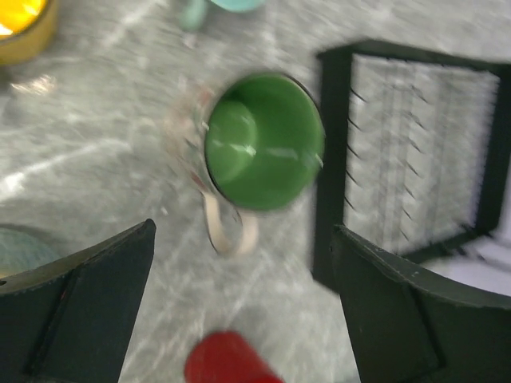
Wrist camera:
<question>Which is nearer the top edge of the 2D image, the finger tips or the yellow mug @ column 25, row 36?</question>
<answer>The yellow mug @ column 25, row 36.</answer>
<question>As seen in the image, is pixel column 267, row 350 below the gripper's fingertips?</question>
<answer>Yes.</answer>
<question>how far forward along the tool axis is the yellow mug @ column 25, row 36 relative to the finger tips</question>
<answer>3.7 in.</answer>
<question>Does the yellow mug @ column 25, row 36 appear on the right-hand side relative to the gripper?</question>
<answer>No.</answer>
